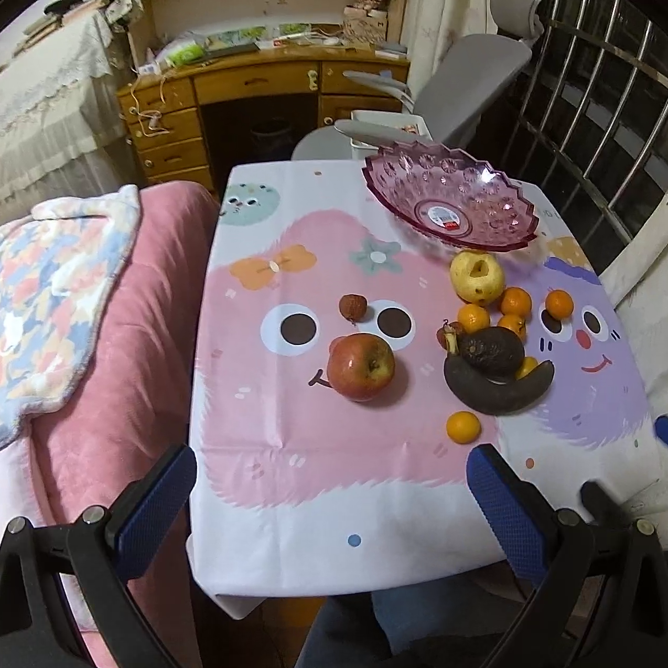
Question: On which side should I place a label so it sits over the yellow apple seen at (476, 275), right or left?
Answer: right

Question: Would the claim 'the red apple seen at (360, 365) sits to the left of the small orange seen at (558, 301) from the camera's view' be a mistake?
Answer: no

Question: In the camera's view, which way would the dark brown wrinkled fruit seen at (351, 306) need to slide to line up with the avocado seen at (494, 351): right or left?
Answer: right

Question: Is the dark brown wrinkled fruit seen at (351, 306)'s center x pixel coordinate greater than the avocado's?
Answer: no

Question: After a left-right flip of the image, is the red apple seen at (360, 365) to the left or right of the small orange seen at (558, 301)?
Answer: right

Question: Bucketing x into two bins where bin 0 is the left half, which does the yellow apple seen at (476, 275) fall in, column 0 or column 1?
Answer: column 1

